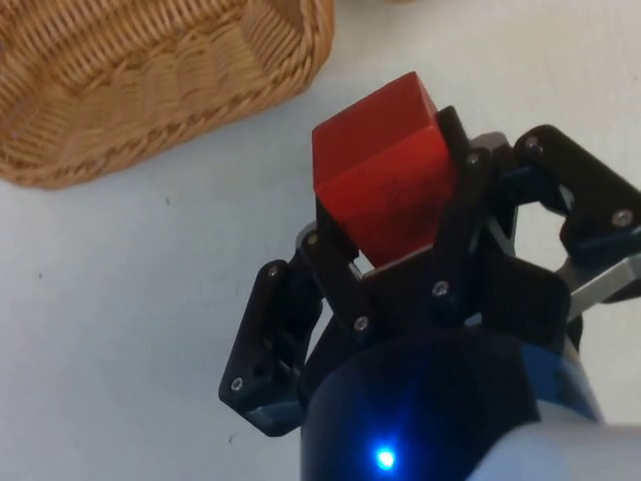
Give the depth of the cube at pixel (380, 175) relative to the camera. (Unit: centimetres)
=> roughly 18.7 cm
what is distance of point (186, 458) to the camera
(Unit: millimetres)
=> roughly 565 mm
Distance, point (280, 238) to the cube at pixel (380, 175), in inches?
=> roughly 9.6 in
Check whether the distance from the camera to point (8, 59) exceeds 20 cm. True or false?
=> true
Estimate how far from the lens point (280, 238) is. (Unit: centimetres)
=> roughly 42.5 cm
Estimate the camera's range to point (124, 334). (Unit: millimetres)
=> roughly 471 mm
